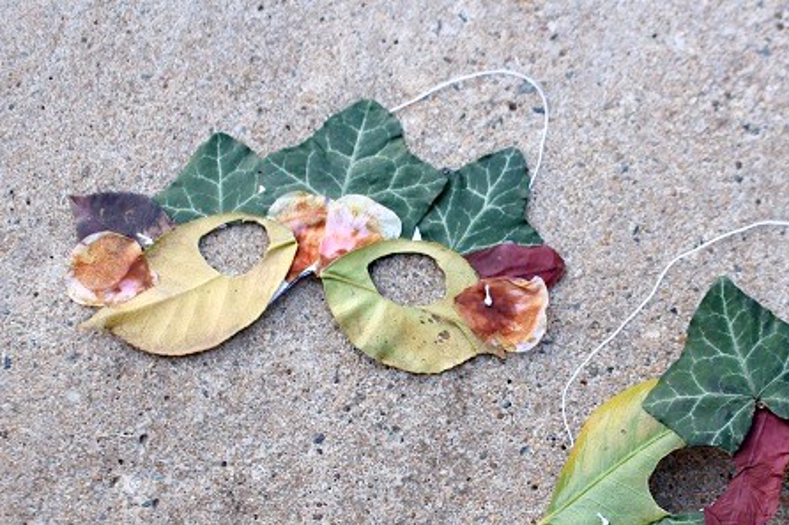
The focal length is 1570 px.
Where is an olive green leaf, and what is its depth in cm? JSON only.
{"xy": [199, 290], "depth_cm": 64.8}
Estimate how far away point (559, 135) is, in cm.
66.5
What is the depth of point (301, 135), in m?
0.68
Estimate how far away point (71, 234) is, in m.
0.67
